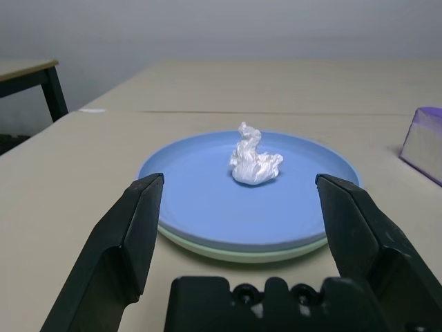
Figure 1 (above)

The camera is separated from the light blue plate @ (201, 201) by 25 cm.
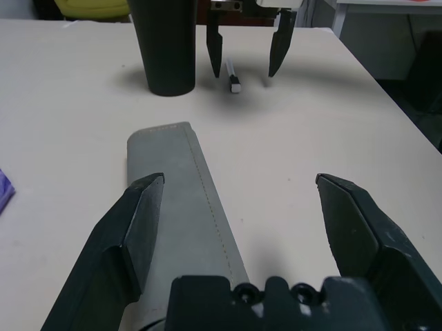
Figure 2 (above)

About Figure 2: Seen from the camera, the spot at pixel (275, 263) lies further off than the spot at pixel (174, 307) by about 11 cm.
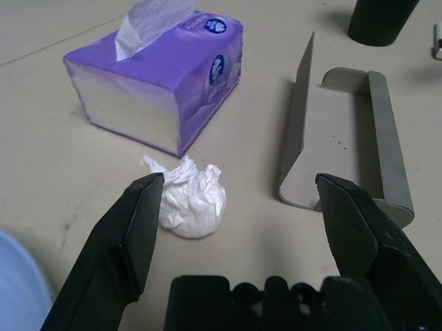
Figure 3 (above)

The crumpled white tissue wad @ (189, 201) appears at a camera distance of 16 cm.
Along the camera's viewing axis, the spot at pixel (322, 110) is 26 cm out.
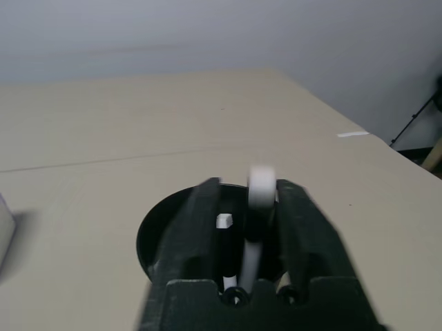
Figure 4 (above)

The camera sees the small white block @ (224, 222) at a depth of 16 cm.
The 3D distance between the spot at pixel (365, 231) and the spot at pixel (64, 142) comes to 50 cm.
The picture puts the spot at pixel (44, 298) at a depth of 24 cm.
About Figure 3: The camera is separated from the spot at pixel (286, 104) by 26 cm.
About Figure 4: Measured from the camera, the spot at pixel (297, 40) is 108 cm away.
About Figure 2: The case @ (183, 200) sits 17 cm from the camera.
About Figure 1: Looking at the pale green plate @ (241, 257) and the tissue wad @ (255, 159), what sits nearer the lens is the pale green plate.
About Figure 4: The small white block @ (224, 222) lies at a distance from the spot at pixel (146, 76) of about 86 cm.
